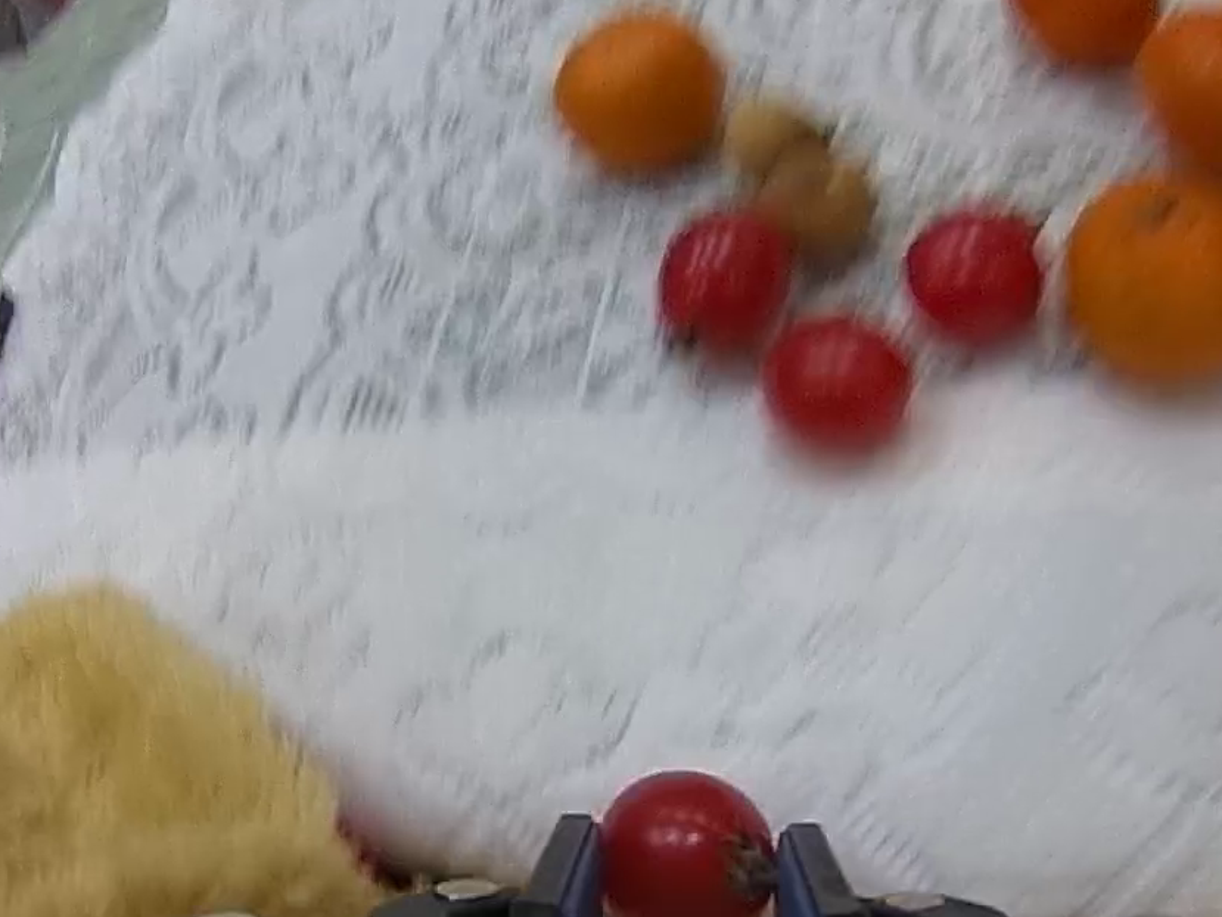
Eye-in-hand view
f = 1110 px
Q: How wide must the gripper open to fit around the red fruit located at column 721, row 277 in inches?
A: 1.1
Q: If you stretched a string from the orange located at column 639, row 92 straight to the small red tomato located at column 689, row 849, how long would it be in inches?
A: 8.1
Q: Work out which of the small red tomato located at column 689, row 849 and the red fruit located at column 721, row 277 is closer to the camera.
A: small red tomato
